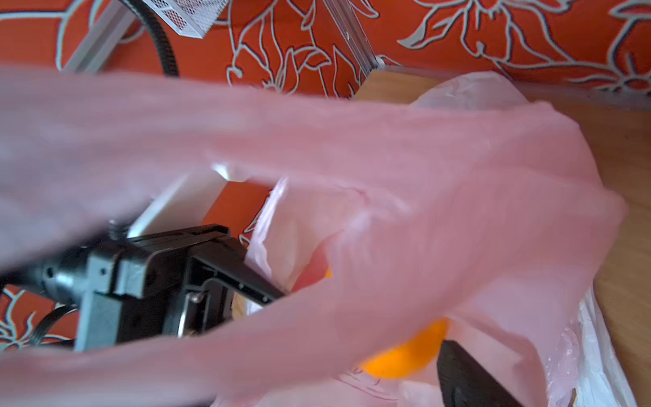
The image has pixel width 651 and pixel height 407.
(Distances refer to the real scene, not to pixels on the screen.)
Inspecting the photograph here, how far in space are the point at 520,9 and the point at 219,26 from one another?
500 mm

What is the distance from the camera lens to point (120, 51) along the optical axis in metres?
0.443

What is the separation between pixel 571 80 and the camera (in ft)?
1.363

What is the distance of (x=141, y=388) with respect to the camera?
84mm

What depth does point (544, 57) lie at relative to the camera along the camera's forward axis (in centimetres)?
41.6

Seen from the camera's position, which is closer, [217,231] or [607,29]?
[217,231]

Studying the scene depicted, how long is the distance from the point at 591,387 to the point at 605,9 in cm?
40.0

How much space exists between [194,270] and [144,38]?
481 millimetres

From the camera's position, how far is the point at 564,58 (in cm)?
39.7

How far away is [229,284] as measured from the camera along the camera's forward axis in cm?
15.1

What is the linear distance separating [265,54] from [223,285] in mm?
546

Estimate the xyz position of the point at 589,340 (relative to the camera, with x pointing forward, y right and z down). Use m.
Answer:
(0.279, 0.275, 0.133)

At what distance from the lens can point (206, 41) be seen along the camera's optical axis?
508mm

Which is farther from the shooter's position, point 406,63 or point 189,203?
point 406,63

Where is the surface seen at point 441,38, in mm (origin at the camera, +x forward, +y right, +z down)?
(518, 225, -296)

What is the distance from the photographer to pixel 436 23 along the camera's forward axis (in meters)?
0.499

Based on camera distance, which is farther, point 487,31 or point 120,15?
point 487,31
